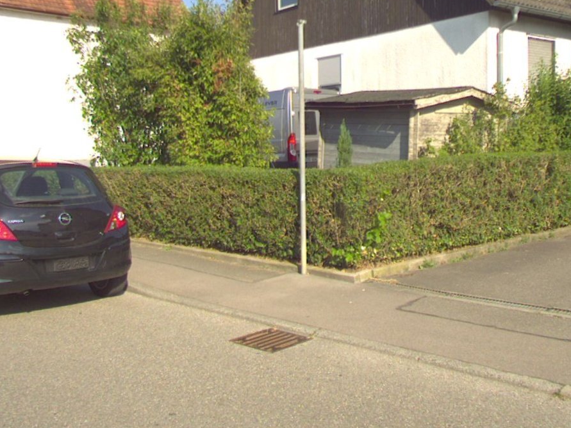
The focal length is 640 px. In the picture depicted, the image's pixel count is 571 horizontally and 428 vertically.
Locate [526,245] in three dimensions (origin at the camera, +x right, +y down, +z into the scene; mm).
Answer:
(3185, 395, 8466)

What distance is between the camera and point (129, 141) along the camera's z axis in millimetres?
11388

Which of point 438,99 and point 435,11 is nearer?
point 438,99

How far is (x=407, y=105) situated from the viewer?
33.1 ft

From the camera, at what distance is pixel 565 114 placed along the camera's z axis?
1172 centimetres

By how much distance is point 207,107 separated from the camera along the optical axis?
9786 mm

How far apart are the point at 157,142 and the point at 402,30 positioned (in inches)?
259

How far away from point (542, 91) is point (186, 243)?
7426mm

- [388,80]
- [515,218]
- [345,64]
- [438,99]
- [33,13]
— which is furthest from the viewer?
[33,13]

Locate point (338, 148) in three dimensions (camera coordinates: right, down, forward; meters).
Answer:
(0.99, -1.20, 12.03)

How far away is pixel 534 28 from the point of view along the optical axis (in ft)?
44.8

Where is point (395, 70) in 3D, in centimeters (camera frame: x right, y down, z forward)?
(261, -333, 1493)

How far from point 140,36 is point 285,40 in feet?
25.5

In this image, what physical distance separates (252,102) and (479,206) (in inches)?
147

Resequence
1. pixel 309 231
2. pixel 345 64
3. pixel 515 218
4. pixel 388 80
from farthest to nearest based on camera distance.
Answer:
pixel 345 64, pixel 388 80, pixel 515 218, pixel 309 231

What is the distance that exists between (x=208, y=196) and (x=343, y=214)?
214cm

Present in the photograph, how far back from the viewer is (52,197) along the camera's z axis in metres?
5.99

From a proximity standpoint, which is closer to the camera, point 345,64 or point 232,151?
point 232,151

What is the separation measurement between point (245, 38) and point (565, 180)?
5367 millimetres

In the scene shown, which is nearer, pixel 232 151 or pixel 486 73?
pixel 232 151

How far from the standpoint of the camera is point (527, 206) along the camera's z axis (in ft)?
28.7

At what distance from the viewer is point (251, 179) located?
313 inches

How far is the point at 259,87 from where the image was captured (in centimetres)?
973
